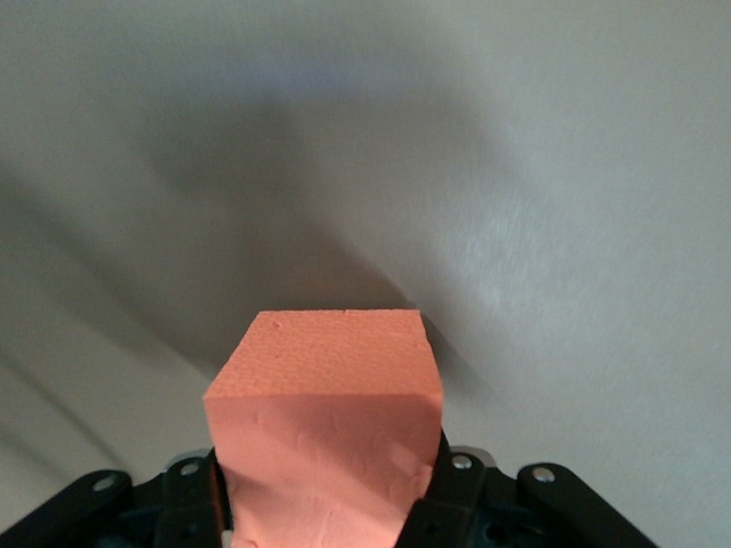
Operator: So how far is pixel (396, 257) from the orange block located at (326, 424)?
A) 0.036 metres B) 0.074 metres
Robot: B
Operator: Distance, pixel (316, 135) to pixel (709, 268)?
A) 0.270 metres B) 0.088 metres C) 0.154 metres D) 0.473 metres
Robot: C
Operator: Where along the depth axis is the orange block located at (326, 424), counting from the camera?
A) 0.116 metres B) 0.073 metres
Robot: A
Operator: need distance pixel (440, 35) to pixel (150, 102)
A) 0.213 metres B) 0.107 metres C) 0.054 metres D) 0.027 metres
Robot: B
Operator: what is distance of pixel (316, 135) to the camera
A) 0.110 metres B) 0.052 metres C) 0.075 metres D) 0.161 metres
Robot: D
